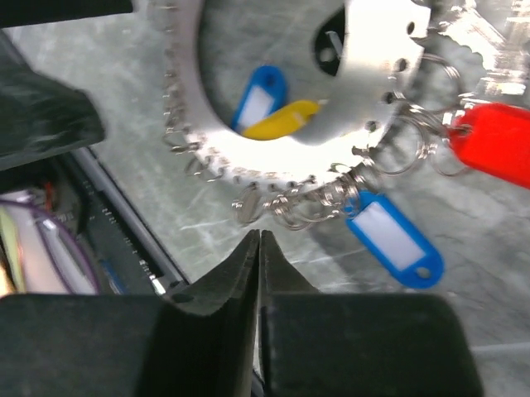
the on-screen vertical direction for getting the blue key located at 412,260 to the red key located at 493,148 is up
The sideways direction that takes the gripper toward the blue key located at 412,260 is right.
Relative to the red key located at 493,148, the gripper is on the left.
